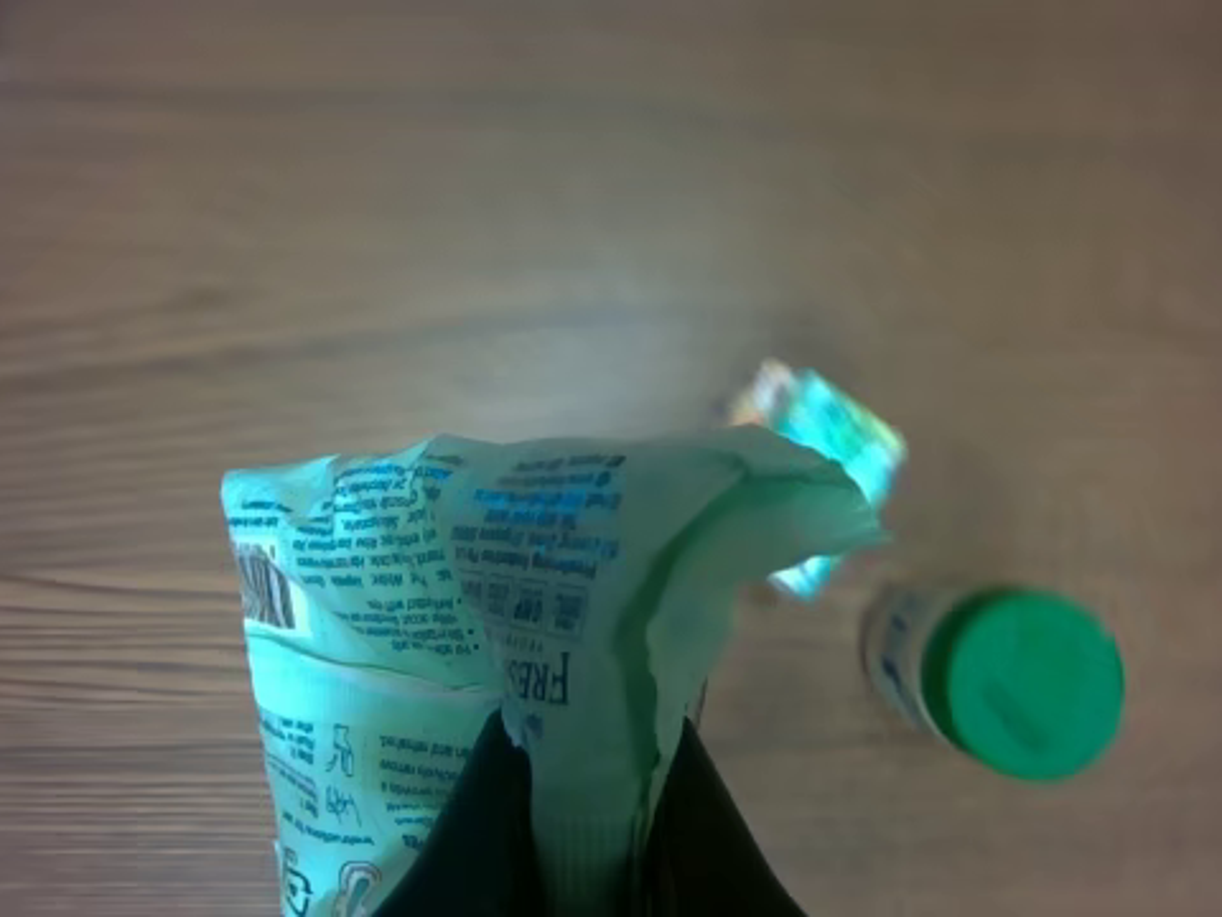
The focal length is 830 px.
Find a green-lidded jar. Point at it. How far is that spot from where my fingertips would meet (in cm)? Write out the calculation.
Where the fingertips would meet: pixel (617, 758), depth ≈ 9.5 cm
Green-lidded jar: pixel (991, 661), depth ≈ 28.7 cm
Forward = object depth - fingertip depth = 28.7 - 9.5 = 19.2 cm
Right of the fingertips ≈ 13.0 cm
Down from the fingertips ≈ 3.7 cm
Total distance = sqrt(forward^2 + right^2 + down^2) = sqrt(19.2^2 + 13.0^2 + 3.7^2) = 23.5 cm
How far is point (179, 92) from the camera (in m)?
0.36
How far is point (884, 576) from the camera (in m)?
0.37
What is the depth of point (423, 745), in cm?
10.9
